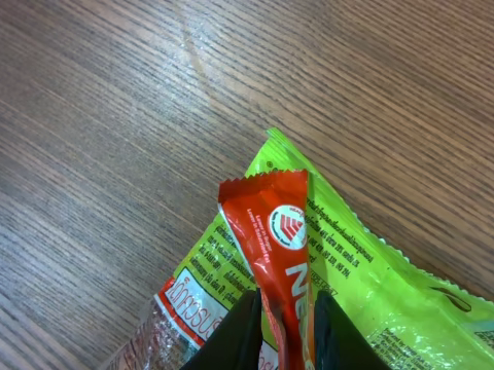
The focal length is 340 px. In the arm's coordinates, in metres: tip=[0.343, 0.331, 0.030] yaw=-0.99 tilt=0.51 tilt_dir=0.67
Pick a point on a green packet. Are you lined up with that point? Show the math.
Green packet: pixel (430, 327)
Where the gripper would land: (287, 300)
Gap right in the picture ~ 0.049 m
Gap up in the picture ~ -0.013 m
Picture right, in the arm's axes = (cos(yaw), sin(yaw)) = (cos(-0.99), sin(-0.99)) = (0.549, -0.836)
Picture up, in the arm's axes = (-sin(yaw), cos(yaw)) = (0.836, 0.549)
Move = gap right * picture right + gap up * picture up = 0.049 * (0.549, -0.836) + (-0.013) * (0.836, 0.549) = (0.016, -0.048) m
Target = tip + move = (0.343, 0.331) + (0.016, -0.048) = (0.359, 0.283) m
Length of the move = sqrt(0.016**2 + (-0.048)**2) = 0.051 m
Lined up (within 0.02 m)? 0.051 >= 0.02, so no
